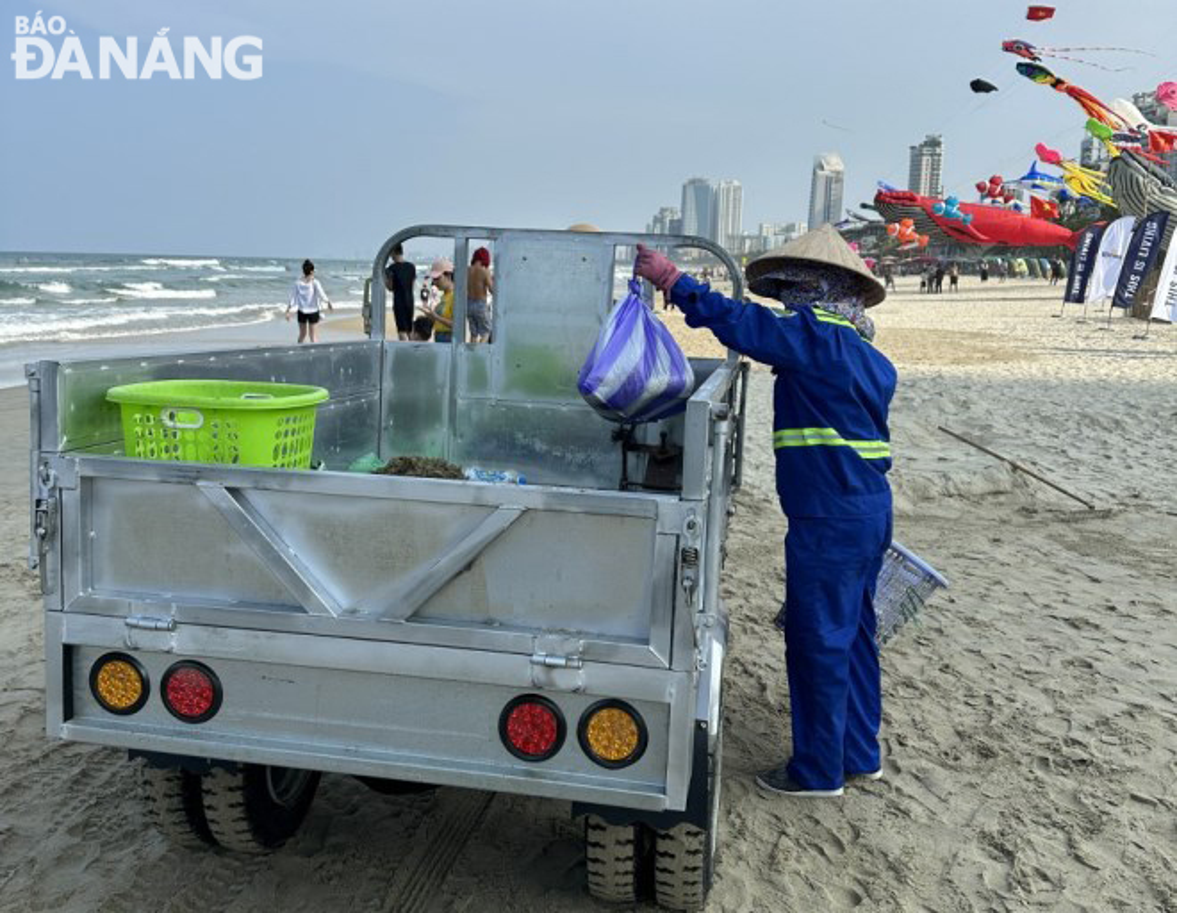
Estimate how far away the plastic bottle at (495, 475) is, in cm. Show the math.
Endpoints: (462, 472), (526, 479)
True size: about 23.1 cm
Size in the image = sqrt((526 - 462)^2 + (479 - 472)^2) = 64 px
Focal length: about 1090 px
Distance = focal length * true size / size in the image = 1090 * 23.1 / 64 = 393.4 cm
